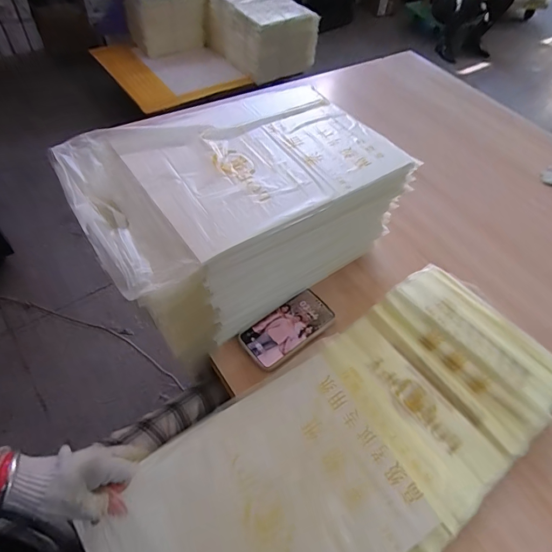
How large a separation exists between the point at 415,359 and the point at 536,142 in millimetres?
854

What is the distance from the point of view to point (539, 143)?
1048mm

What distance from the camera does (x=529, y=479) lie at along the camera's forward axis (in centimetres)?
51.2

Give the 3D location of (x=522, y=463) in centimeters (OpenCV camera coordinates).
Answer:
(35.9, 27.3, 52.5)

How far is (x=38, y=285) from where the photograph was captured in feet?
4.975

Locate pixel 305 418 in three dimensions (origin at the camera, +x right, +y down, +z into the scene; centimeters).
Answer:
(4.0, 19.6, 49.2)

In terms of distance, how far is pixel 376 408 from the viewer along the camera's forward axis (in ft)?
1.744

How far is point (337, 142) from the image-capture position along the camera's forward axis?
1.884 feet

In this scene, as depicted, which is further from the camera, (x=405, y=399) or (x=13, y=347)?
(x=13, y=347)

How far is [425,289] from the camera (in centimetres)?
65.7

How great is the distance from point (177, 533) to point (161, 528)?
19mm

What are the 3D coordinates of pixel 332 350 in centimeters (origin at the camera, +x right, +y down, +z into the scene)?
(9.0, 11.8, 57.4)

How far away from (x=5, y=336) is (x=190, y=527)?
1.386 m

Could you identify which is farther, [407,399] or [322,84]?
[322,84]

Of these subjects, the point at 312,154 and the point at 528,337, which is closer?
the point at 312,154

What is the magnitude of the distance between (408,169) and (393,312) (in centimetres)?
23.2

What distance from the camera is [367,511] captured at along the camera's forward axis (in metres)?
0.447

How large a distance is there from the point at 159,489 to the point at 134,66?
2595 millimetres

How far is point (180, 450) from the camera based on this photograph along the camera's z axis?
43.9 cm

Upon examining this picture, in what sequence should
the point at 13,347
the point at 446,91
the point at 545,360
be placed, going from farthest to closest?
the point at 13,347 → the point at 446,91 → the point at 545,360

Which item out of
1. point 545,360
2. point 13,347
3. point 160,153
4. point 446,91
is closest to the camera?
point 160,153

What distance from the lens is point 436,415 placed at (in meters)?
0.543

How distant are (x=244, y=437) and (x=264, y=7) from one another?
216.2 centimetres
